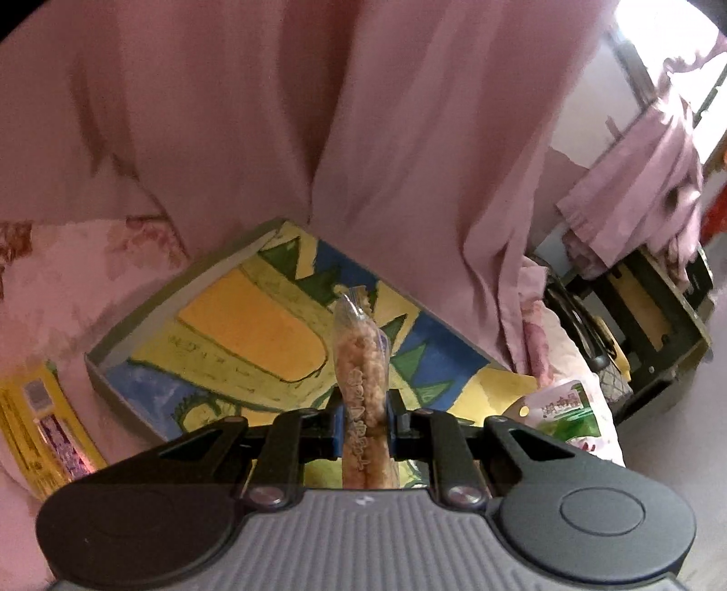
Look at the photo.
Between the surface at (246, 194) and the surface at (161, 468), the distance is 342 millimeters.
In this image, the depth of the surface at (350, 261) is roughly 348 millimeters.
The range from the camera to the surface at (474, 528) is 48 millimeters.
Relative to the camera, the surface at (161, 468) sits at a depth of 62 millimeters.
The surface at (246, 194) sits 344 millimeters from the camera.
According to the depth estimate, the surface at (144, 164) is 260 millimeters from the camera.
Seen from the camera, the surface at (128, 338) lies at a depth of 176 millimeters.
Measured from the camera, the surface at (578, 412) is 189 millimeters away.
